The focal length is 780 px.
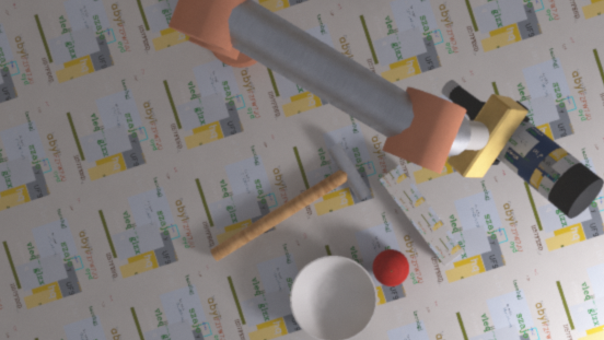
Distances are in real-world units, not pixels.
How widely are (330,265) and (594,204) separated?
494 mm

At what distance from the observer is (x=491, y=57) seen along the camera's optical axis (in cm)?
139.8

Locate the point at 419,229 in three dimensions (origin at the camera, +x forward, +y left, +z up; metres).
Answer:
(1.386, -0.211, -0.106)

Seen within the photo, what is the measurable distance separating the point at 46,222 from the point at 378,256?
62.3 centimetres

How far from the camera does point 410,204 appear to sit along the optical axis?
54.53 inches

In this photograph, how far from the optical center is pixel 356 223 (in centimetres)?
143.3

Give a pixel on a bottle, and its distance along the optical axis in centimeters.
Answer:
(538,161), 115.4 centimeters

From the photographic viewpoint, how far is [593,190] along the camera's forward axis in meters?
1.139

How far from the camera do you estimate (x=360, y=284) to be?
1.426 metres

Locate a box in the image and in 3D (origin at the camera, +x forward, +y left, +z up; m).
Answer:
(421, 214), at (1.384, -0.215, -0.080)

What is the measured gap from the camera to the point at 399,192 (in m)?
1.386

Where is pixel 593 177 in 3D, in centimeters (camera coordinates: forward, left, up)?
(112.1, -42.8, -1.2)

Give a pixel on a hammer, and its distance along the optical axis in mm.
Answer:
(299,202), 1415 mm

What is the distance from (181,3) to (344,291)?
677 millimetres

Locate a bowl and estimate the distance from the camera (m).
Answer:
(334, 299), 1.439 m

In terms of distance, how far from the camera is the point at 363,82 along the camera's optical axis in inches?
38.70

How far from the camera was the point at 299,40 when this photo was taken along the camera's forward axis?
38.35 inches

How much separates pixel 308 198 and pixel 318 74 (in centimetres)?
46.9
